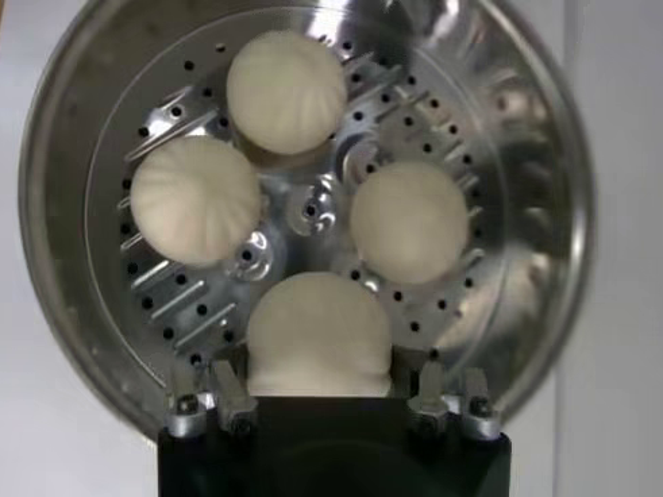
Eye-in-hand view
Q1. need distance the spot at (509, 355) to the steamer near (509, 176)
A1. approx. 11.1 centimeters

Q2. What is the distance between the camera and the steamer near (509, 176)?
A2. approx. 29.0 centimeters

Q3. how far away is the spot at (104, 64) from the spot at (124, 46)
A3. approx. 1.7 centimeters

Q4. Could you estimate how far the spot at (404, 160) is from the camera?
A4. approx. 29.7 centimeters

Q5. what depth is the spot at (463, 461) at
A5. approx. 14.1 centimeters

Q6. At what distance from the camera does the spot at (509, 355) appear?
A6. approx. 25.3 centimeters

Q7. Answer this for the image: the spot at (218, 118) closer to the camera than the spot at (104, 64)?
A7. no

Q8. Is the gap between the camera and the spot at (124, 46) smaller than 57 centimeters?
A8. yes

